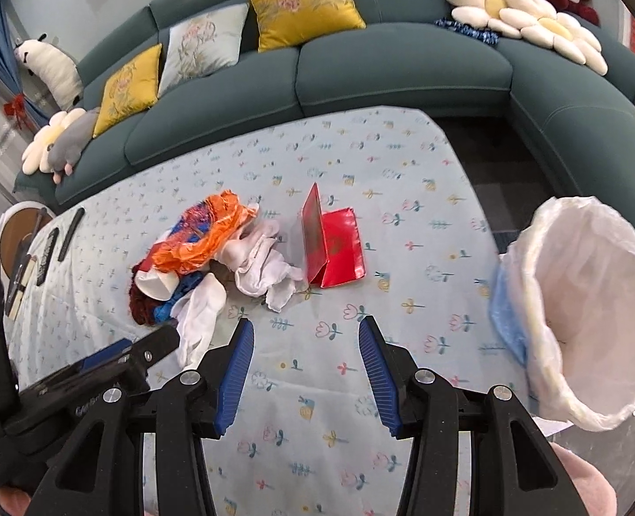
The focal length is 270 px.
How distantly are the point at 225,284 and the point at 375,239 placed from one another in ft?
0.548

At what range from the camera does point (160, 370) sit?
0.250 metres

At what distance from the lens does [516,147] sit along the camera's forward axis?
2.698 feet

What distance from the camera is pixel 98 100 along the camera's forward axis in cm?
101.2

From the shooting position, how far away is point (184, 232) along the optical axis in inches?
10.97

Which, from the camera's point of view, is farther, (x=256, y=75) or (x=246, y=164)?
(x=256, y=75)

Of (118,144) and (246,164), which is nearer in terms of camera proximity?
(246,164)

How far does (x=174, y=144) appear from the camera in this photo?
2.565 ft

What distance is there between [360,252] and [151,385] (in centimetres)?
27.2

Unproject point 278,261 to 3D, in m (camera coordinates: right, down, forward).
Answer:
(-0.038, 0.003, 0.268)

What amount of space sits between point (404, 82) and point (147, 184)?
697 mm

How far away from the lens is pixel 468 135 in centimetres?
90.0

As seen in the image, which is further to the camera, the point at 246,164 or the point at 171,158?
the point at 171,158

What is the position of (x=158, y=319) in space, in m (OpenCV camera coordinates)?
(-0.179, 0.070, 0.268)

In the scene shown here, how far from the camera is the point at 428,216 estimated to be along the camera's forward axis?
273mm

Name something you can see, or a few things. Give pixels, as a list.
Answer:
- white bag [591,297]

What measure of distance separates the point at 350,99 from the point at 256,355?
708 mm

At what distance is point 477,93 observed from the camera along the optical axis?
1.996 feet
